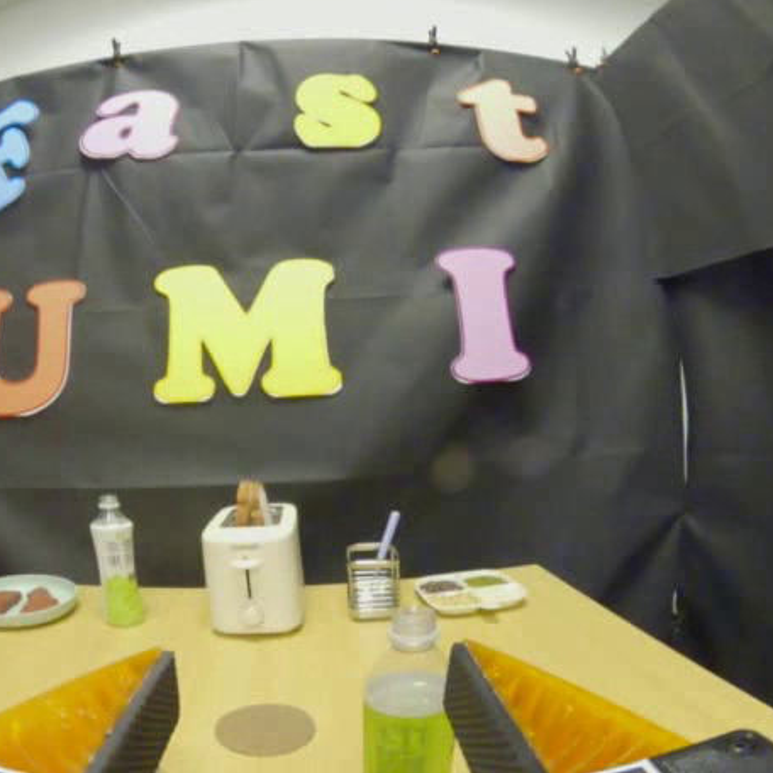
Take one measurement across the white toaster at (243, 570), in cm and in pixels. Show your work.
Physical size ≈ 12.0 cm
Edge pixels: (205, 574), (300, 566)
Apparent size = √((300 − 205)² + (574 − 566)²) = 95 px
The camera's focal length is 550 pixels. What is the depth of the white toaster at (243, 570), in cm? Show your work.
Distance = focal length × physical size / apparent size = 550 × 12.0 / 95 = 69.5 cm
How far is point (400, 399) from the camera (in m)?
0.977
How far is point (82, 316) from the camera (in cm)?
95.6
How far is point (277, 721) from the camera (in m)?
0.437
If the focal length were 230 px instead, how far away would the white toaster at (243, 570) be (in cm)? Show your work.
Distance = focal length × physical size / apparent size = 230 × 12.0 / 95 = 29.1 cm
